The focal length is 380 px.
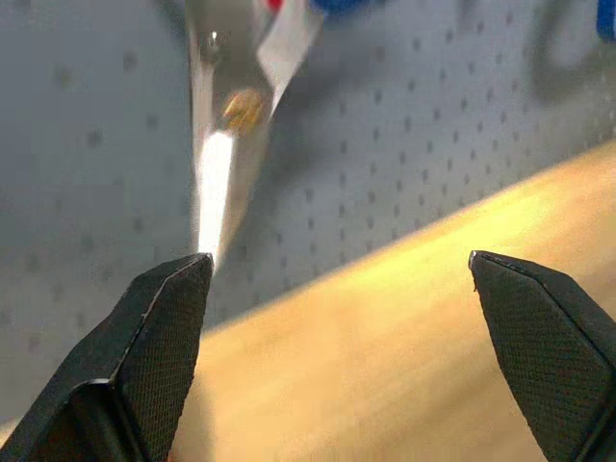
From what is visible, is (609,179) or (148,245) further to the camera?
(609,179)

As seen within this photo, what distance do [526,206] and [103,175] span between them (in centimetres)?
32.9

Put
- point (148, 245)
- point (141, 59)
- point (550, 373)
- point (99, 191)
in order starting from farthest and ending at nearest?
point (148, 245) > point (99, 191) > point (141, 59) > point (550, 373)

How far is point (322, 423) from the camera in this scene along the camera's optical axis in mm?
220

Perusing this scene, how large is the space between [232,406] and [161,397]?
0.177m

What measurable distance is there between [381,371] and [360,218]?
4.66 inches

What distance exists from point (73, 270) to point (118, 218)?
43 millimetres

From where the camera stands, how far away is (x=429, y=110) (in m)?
0.265

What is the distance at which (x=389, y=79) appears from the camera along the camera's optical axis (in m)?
0.232

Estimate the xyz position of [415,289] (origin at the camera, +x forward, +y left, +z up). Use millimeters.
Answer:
(281, -81, -42)

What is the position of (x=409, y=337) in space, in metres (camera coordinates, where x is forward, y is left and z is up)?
(0.256, -0.070, -0.071)

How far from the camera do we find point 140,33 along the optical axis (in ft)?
0.509

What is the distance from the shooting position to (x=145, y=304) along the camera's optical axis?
0.069 m

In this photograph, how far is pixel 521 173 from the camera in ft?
1.203

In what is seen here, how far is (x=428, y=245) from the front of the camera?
1.000 feet

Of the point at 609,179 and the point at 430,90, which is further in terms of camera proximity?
the point at 609,179

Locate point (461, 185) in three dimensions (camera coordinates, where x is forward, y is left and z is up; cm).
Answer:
(33.4, -13.9, 4.3)

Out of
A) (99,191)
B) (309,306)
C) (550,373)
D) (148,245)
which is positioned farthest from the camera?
(309,306)

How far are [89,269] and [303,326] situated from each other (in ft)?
0.459

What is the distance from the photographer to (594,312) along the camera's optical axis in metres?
0.068

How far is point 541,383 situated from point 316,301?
209 millimetres

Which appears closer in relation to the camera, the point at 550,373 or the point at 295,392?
the point at 550,373

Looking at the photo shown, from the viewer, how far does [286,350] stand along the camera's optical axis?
0.832 feet
